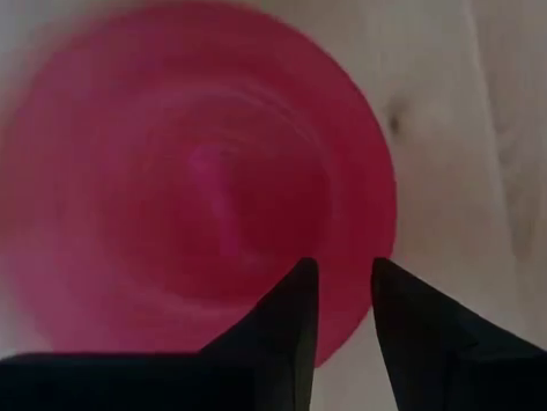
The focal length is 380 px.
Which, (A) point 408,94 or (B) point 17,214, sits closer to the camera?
(A) point 408,94

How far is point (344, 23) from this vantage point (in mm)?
155

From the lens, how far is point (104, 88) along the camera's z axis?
172 mm

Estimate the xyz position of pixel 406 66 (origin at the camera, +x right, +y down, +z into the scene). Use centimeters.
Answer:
(5.6, -5.8, 15.1)

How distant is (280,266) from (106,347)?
0.289 ft

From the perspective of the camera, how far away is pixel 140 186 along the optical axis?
0.558ft

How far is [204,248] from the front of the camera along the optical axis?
0.542 feet

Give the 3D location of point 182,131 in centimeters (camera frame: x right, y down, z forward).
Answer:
(-3.8, -3.2, 16.5)

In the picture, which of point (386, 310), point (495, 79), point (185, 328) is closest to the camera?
point (386, 310)

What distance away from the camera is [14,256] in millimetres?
185

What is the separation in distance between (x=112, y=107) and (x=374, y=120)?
113 mm

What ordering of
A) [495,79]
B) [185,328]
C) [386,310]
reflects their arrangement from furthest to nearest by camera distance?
1. [185,328]
2. [495,79]
3. [386,310]

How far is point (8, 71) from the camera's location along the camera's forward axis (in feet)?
0.60

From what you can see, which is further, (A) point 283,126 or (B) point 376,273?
(A) point 283,126

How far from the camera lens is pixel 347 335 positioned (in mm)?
159

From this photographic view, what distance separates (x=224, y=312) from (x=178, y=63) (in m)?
0.11

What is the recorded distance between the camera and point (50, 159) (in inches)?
7.06

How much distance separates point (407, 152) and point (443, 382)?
11.1 centimetres

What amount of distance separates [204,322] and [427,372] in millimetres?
118

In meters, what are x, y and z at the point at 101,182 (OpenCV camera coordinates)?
(-0.075, -0.010, 0.174)

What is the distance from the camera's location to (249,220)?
0.16 meters

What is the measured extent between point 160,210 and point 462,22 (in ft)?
0.49

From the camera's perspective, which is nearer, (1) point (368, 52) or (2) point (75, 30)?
(1) point (368, 52)
